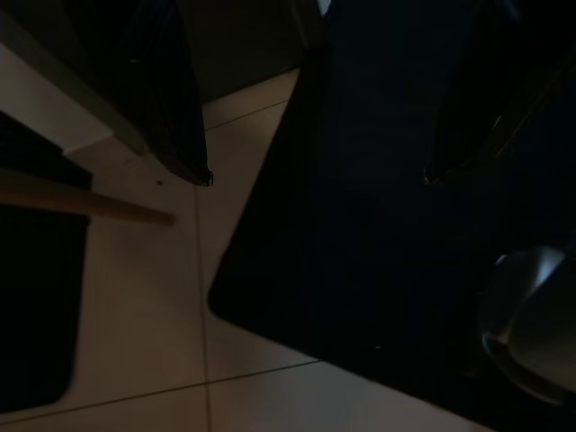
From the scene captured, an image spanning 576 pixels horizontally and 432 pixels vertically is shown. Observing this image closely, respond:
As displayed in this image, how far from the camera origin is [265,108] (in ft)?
3.037

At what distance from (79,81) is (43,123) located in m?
0.140

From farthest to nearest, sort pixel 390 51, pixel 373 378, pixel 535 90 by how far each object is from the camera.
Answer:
pixel 390 51 → pixel 373 378 → pixel 535 90

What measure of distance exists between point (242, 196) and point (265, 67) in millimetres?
354

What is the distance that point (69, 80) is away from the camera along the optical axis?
0.821 m

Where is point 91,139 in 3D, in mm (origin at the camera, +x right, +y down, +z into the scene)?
(-519, -220, 935)

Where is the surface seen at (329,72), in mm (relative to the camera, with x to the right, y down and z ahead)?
(104, -379, 900)

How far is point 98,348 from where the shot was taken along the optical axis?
0.858 meters

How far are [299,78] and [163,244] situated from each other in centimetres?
54.8

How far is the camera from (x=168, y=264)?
0.881 metres

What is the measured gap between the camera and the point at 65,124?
2.883ft

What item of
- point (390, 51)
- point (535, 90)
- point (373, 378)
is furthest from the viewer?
point (390, 51)

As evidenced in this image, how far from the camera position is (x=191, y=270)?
858 millimetres

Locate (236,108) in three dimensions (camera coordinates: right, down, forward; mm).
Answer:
(-141, -307, 961)

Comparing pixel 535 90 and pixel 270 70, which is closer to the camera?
pixel 535 90

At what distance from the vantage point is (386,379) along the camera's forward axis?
60.6 centimetres

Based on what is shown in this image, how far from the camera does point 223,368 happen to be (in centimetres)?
74.7

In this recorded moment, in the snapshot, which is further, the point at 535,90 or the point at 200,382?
the point at 200,382

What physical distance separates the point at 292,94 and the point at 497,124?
89.1 centimetres

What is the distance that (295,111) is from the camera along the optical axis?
2.932 feet

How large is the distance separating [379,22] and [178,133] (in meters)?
0.990

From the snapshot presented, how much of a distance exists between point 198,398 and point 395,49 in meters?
0.914

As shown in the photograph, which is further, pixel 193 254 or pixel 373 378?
pixel 193 254
